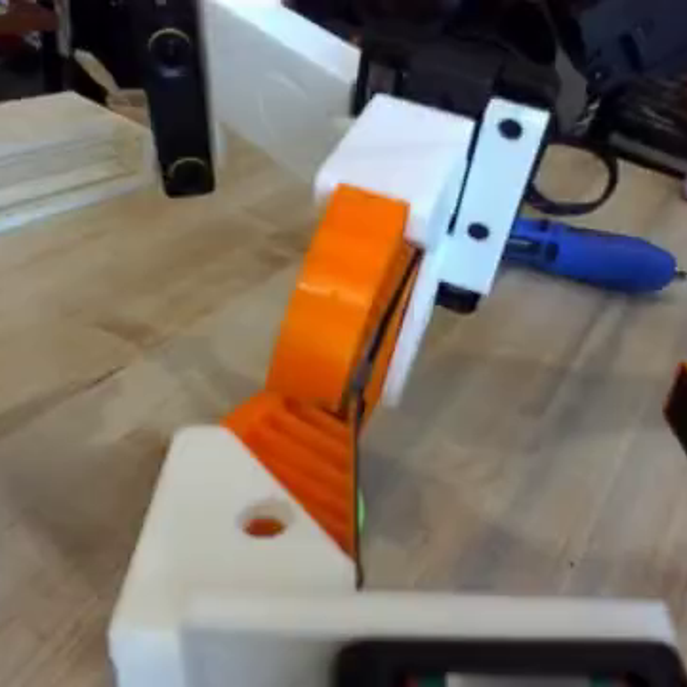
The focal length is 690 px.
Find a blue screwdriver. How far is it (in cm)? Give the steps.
Pixel: (609, 260)
Endpoints: (593, 284), (605, 234)
Apparent span = sqrt((605 - 593)^2 + (284 - 234)^2) = 51 px
Actual span: about 4.4 cm
Depth = focal length * actual span / apparent span = 690 * 4.4 / 51 = 59.5 cm
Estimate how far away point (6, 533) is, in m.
0.330
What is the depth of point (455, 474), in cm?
40.7
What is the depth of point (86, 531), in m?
0.338
